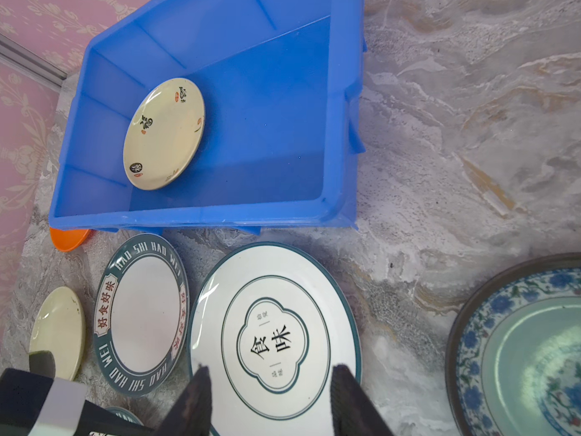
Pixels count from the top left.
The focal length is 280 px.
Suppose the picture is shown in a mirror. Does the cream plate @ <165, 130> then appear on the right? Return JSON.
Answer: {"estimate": "yes"}
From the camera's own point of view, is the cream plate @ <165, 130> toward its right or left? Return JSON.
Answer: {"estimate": "left"}
